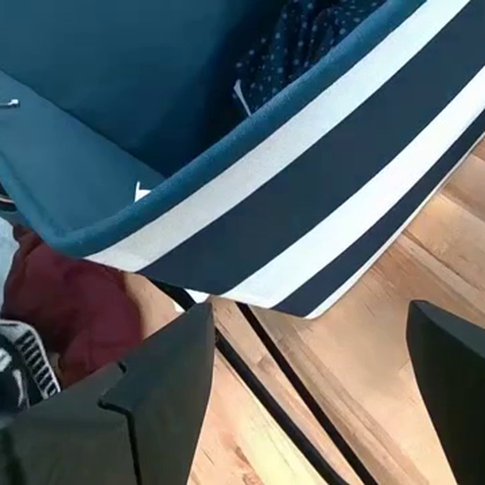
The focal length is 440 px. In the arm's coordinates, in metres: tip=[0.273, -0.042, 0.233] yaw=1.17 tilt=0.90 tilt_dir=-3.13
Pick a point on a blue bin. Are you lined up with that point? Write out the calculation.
Blue bin: at (282, 160)
Going straight down, the gripper lands at: (447, 403)
Error right in the image: about -0.019 m
Error up in the image: about 0.065 m
Image right, in the arm's axes = (cos(yaw), sin(yaw)) = (cos(1.17), sin(1.17)) = (0.390, 0.921)
Image up, in the arm's axes = (-sin(yaw), cos(yaw)) = (-0.921, 0.390)
Move = error right * image right + error up * image up = -0.019 * (0.390, 0.921) + 0.065 * (-0.921, 0.390) = (-0.067, 0.008) m
Target = tip + move = (0.273, -0.042) + (-0.067, 0.008) = (0.206, -0.034) m
Distance to move = sqrt((-0.067)^2 + 0.008^2) = 0.067 m
Lined up (within 0.02 m)? 0.067 >= 0.02, so no
